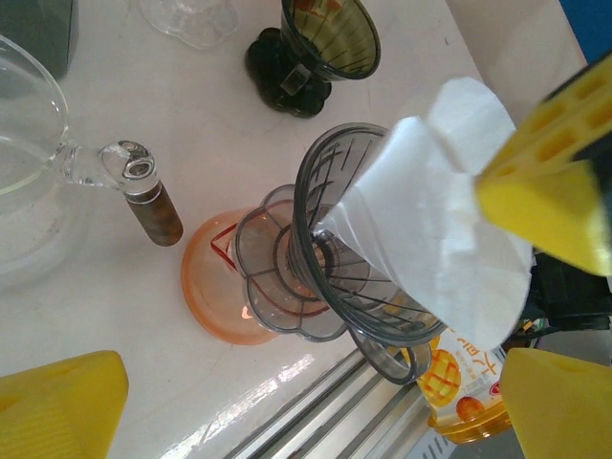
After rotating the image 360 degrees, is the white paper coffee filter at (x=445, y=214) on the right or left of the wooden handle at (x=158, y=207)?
right
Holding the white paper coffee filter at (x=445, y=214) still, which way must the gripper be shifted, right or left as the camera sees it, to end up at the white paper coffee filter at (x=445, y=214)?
right
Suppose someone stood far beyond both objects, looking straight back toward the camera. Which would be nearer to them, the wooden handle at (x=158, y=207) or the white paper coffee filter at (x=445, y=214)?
the wooden handle
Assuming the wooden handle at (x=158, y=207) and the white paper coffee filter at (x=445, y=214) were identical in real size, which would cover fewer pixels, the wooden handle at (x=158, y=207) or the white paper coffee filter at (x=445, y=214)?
the wooden handle
